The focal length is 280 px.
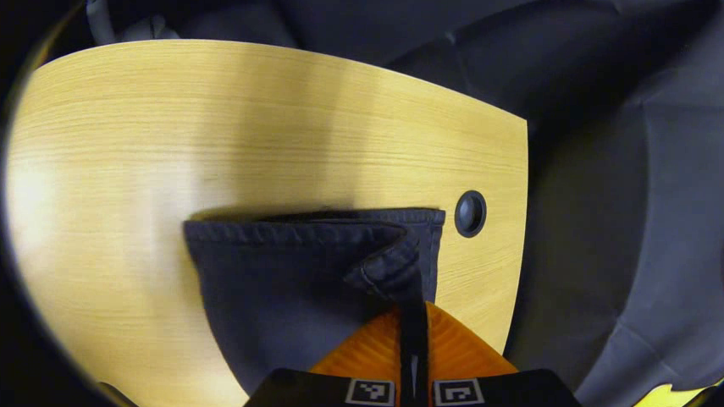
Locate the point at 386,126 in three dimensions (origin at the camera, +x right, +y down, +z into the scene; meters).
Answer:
(0.021, -0.081, 0.242)

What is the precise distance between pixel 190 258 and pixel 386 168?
18.9 centimetres

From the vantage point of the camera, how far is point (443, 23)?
380 mm

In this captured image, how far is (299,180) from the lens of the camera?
0.692 feet

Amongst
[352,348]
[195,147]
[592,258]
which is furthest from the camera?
[592,258]

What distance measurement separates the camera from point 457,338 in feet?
0.32

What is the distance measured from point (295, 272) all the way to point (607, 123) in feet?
1.34

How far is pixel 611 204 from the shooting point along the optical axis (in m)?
0.24

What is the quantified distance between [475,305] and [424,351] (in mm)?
285

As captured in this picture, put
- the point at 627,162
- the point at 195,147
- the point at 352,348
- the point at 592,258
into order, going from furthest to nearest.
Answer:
the point at 592,258 > the point at 627,162 > the point at 195,147 > the point at 352,348

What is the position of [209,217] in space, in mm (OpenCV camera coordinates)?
(-115, 12, 180)

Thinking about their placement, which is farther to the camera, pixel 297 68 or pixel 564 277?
pixel 564 277

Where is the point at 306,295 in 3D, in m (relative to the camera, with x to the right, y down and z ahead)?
(-0.042, 0.072, 0.178)

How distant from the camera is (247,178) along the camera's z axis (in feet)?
0.63

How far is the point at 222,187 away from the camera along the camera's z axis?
184 mm

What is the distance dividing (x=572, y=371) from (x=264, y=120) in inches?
21.49

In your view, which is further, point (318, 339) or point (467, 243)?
point (467, 243)

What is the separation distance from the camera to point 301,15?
18.46 inches

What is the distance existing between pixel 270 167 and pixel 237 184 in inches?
1.17

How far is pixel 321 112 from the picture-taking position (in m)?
0.21

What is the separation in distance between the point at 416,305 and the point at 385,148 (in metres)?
0.16

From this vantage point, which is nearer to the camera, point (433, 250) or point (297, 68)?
point (297, 68)

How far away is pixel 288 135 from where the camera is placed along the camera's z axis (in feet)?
0.67
